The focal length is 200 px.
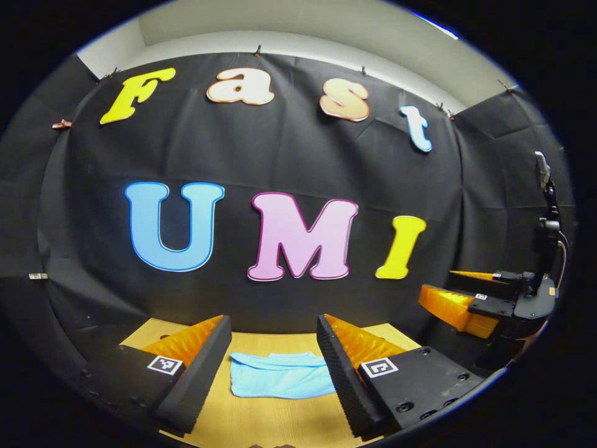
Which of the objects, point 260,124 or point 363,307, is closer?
point 260,124

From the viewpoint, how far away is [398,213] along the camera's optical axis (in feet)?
2.227

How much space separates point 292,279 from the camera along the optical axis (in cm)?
63.6

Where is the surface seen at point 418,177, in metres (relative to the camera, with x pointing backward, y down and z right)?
(-0.685, -0.213, 0.495)

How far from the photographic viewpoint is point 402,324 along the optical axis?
763 mm

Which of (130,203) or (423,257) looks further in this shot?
(423,257)

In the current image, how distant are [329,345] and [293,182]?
0.541 m

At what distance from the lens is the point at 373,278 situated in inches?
27.43

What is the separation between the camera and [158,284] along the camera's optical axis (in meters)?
0.524

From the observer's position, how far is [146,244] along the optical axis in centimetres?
49.3

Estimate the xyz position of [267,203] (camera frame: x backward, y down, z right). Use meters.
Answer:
(-0.578, -0.068, -0.092)

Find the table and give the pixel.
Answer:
(259, 423)

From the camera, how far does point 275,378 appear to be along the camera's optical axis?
0.417 meters

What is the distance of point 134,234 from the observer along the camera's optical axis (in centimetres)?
48.2

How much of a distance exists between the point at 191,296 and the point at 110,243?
379 millimetres

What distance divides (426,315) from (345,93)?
3.810 feet

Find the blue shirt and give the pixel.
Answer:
(281, 381)

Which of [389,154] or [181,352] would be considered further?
[389,154]

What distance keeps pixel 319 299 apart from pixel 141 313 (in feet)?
2.347
